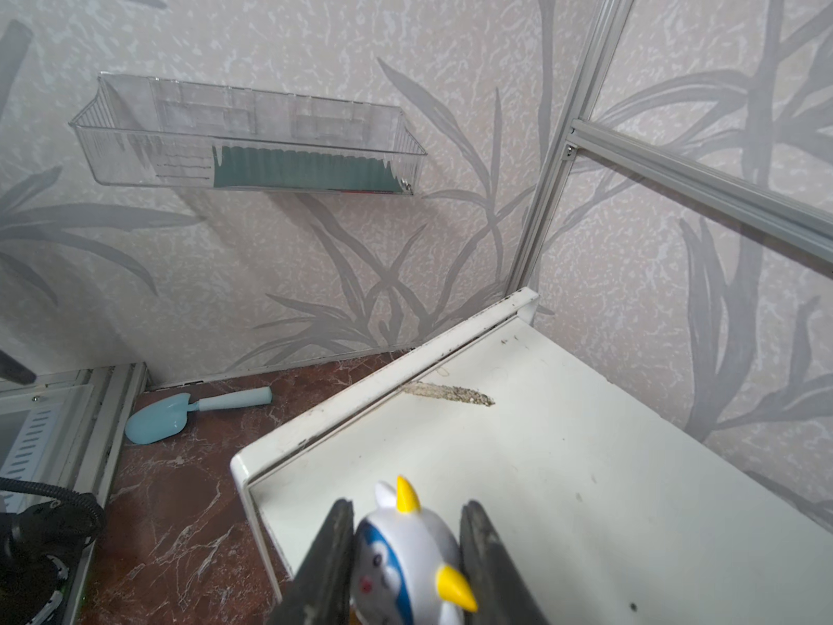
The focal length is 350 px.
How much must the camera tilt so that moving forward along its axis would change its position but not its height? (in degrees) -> ~38°
